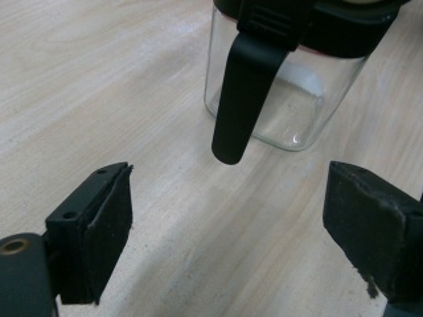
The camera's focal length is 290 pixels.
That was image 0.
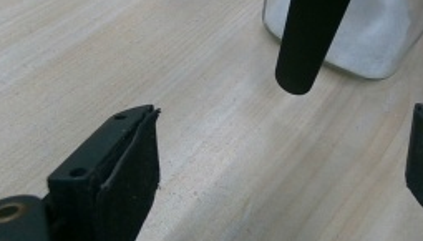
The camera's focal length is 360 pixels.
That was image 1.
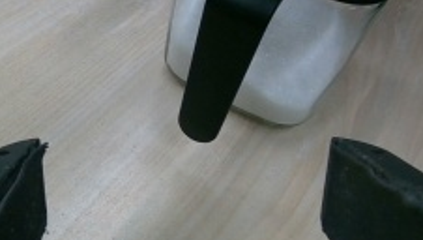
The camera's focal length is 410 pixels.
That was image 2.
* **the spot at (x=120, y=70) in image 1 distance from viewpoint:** 168 millimetres
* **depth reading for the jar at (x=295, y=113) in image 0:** 148 millimetres
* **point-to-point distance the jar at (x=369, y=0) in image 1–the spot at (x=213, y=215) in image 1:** 100 millimetres
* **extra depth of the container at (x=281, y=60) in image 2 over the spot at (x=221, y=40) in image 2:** 37 millimetres
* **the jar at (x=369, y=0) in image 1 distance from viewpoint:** 130 millimetres
